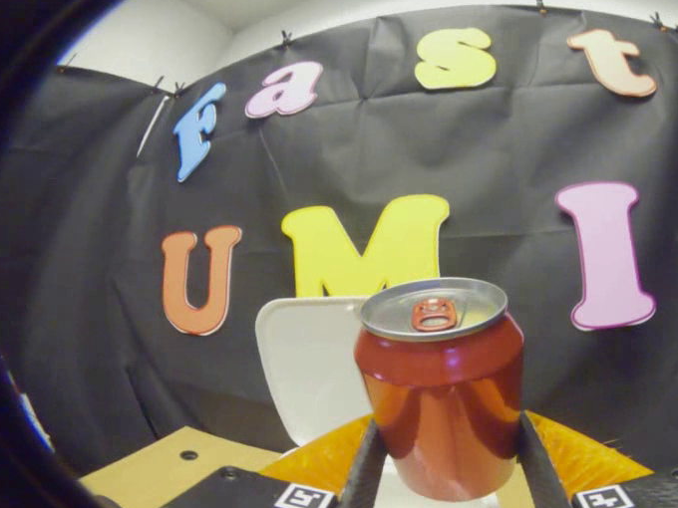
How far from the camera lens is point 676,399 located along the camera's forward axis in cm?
29.9

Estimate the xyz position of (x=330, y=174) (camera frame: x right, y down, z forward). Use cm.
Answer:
(-2.6, -18.2, 64.4)

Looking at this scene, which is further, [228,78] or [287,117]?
[228,78]

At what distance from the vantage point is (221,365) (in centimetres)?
72.9

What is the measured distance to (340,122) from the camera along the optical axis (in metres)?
0.665

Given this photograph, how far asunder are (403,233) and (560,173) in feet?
1.065

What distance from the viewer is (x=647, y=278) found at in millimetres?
356

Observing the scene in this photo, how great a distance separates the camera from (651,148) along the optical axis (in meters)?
0.360

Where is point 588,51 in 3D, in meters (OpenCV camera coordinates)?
(0.500, -0.578, 0.432)

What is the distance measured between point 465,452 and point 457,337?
0.181 ft

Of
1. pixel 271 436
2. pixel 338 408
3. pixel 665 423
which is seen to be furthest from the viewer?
pixel 271 436

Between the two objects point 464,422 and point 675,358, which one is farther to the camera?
point 675,358

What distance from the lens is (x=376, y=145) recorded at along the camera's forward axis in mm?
619

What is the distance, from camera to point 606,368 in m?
0.388

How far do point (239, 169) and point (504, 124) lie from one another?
24.59 inches

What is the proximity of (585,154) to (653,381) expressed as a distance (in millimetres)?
548

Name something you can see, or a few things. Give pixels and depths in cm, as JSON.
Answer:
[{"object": "lid", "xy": [306, 365], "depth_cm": 25.7}, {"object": "red pop can", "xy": [441, 384], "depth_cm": 8.5}]

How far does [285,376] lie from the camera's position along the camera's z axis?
10.44 inches
